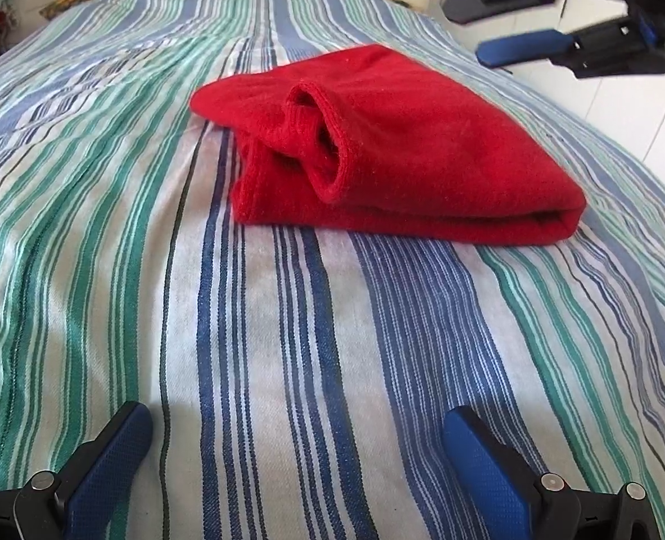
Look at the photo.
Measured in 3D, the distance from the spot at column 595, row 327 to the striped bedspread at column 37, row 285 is 0.251 metres.
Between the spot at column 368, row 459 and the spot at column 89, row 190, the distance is 0.162 metres.
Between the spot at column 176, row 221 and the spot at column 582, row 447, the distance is 0.186 metres.
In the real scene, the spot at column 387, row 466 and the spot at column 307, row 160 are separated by 0.110 metres, point to point.
